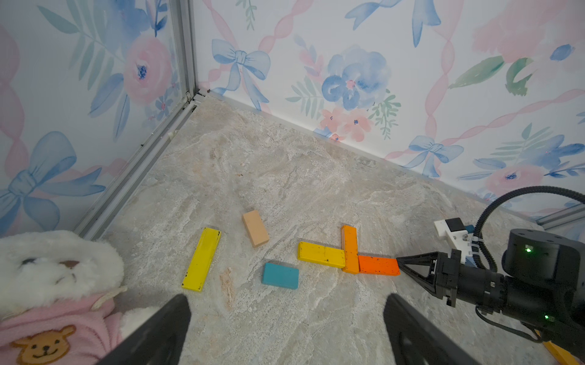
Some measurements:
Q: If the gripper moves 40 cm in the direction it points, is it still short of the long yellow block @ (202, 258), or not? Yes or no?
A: No.
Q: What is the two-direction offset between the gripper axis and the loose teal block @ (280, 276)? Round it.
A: 1 cm left; 19 cm down.
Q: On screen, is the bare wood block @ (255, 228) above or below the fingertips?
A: Above.
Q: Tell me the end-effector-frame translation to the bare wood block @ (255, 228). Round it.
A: 6 cm left; 14 cm down; 23 cm forward.
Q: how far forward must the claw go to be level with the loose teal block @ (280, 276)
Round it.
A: 17 cm.
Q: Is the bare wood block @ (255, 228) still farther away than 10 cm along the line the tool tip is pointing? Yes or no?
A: Yes.
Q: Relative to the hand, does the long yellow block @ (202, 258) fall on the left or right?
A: Left.
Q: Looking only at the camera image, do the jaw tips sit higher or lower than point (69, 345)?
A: Higher.
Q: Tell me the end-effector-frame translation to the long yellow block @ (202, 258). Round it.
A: 13 cm left; 15 cm down; 17 cm forward.
